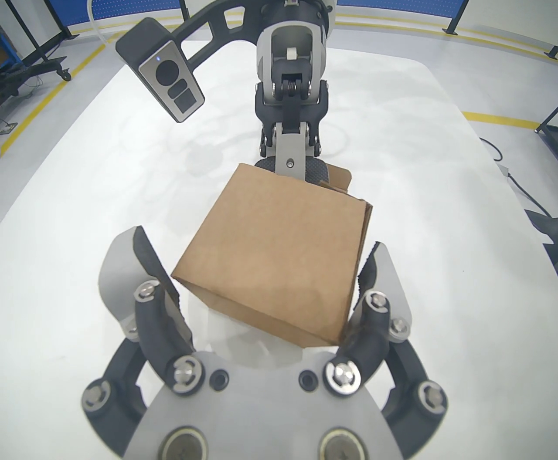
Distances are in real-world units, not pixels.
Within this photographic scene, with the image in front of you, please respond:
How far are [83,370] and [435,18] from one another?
378.7 cm

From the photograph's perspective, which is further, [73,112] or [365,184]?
[73,112]

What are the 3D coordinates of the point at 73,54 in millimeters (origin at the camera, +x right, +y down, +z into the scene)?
(-2042, -1888, 1942)

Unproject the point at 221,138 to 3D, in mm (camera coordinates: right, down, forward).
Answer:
(-58, -121, 264)

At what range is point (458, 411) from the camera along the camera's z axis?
13.1 cm

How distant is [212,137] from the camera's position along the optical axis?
26.5 centimetres

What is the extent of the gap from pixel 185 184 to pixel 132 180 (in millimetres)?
62

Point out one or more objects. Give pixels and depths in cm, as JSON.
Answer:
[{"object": "carton", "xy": [275, 258], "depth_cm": 10.2}]

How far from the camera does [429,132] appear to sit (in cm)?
28.7

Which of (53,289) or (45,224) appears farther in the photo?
(45,224)

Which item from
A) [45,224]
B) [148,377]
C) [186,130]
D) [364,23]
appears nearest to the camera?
[148,377]

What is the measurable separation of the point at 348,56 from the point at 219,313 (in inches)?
20.49

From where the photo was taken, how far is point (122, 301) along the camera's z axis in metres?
0.079

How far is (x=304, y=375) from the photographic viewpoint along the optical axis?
0.197 feet

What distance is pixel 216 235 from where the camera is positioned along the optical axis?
10.8 cm

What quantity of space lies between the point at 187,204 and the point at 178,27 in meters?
0.141

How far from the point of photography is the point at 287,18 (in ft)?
0.442

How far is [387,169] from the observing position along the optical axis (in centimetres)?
24.8
